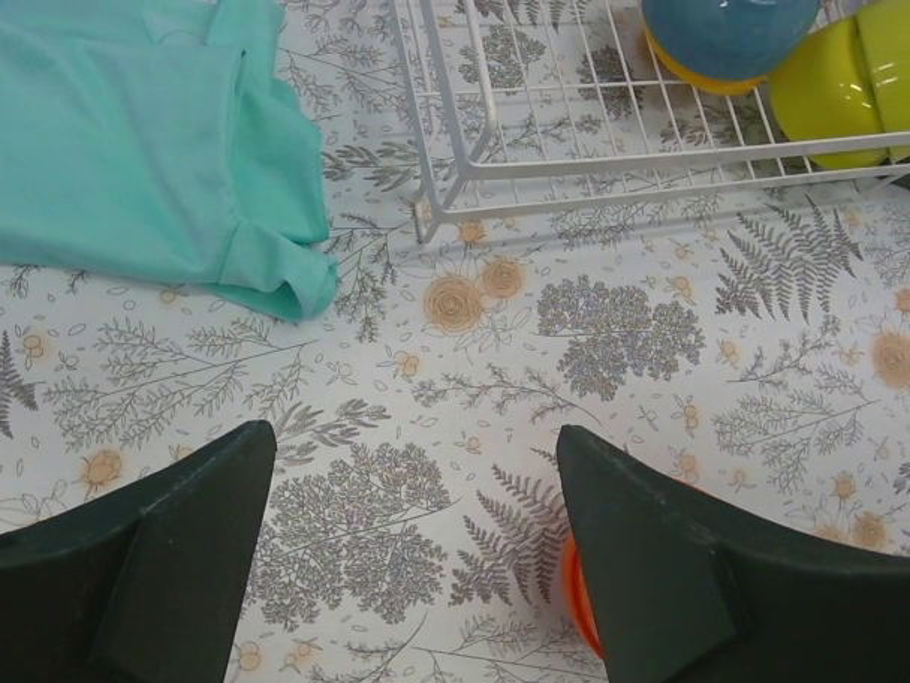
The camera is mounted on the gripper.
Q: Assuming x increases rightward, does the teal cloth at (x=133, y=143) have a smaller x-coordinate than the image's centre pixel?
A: yes
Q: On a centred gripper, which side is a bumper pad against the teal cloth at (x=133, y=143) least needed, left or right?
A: right
